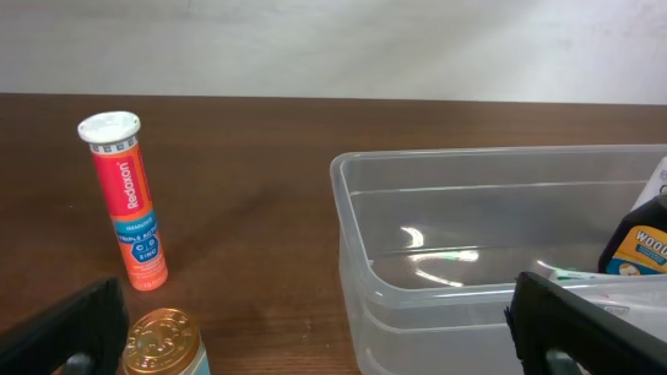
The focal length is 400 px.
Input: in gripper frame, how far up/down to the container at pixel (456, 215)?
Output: The gripper's vertical error to the container at pixel (456, 215), expressed in its own frame, is 4.8 in down.
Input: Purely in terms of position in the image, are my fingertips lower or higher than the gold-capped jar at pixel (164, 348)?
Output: In the image, the fingertips appear higher than the gold-capped jar at pixel (164, 348).
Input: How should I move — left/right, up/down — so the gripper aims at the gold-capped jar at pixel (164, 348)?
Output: The offset is 3.2 in to the left and 4.3 in down.
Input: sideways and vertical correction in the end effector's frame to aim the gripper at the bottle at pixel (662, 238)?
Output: The in-plane displacement from the gripper axis to the bottle at pixel (662, 238) amounts to 9.5 in to the right and 4.0 in down.
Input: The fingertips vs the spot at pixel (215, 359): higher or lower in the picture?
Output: The fingertips are higher in the picture.
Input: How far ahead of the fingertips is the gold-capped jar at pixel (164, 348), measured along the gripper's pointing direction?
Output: Approximately 2.8 in.
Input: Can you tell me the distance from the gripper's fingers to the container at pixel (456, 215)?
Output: Looks like 10.6 in.
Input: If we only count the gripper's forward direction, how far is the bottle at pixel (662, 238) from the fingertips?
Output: Roughly 6.1 in.
